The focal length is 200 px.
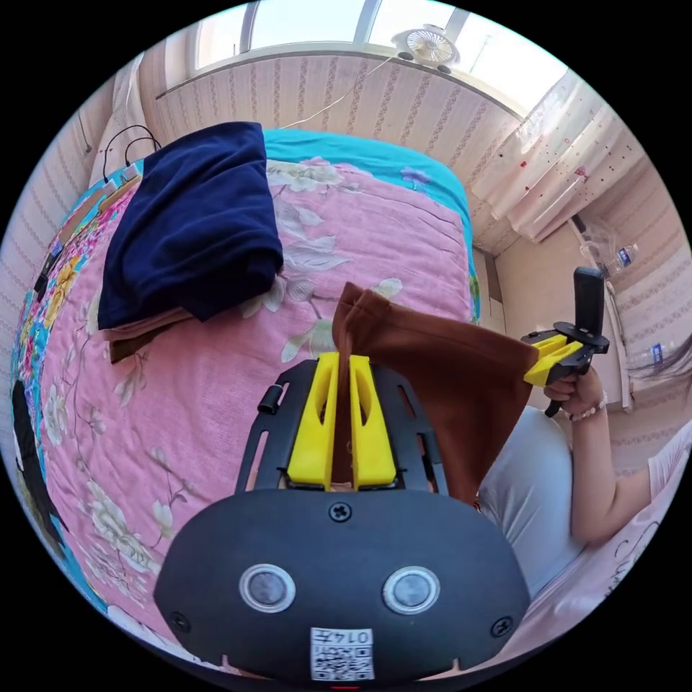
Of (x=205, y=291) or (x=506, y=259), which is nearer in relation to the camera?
(x=205, y=291)

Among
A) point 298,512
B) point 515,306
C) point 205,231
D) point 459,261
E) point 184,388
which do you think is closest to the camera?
point 298,512

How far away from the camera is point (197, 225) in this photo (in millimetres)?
155

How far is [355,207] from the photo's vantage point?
30.9cm

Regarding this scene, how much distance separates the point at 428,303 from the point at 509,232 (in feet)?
4.669

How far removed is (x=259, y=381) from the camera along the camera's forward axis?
0.214 meters

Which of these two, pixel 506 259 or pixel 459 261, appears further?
pixel 506 259

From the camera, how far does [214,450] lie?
0.183m

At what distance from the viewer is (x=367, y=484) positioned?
6.1 cm

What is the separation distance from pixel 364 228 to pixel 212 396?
32.7 centimetres

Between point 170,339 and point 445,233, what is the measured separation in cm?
49.1

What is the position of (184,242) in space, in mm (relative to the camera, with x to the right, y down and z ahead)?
(-172, -116, 150)

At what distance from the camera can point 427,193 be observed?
0.365 m

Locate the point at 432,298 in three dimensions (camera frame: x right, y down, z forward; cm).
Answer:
(12.0, -8.0, 27.5)

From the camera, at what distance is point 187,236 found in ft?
0.496

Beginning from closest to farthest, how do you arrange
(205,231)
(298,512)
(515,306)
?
(298,512)
(205,231)
(515,306)

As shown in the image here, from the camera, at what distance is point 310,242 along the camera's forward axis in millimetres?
273

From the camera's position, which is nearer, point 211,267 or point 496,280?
point 211,267

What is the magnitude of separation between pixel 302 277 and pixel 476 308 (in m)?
0.308

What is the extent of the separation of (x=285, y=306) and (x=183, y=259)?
133mm

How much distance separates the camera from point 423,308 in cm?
26.9

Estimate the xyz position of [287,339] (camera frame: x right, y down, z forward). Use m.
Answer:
(-0.073, -0.017, 0.232)

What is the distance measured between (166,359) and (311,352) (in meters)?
0.199
